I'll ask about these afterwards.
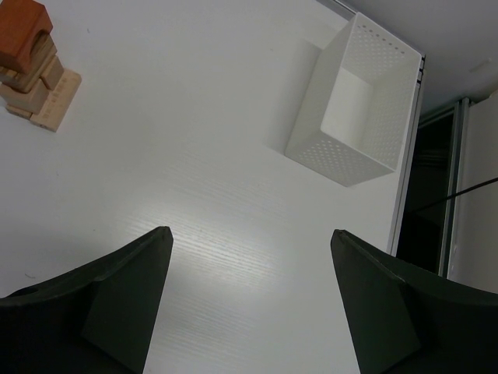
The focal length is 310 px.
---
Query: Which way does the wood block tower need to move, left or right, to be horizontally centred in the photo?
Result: Right
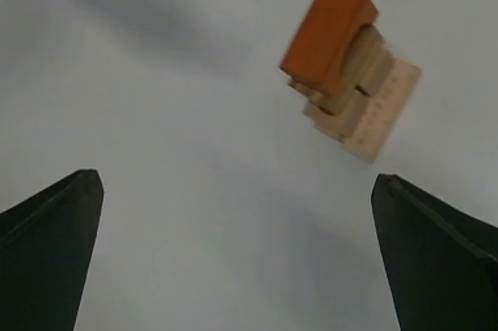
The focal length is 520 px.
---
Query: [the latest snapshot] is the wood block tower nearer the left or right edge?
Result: Right
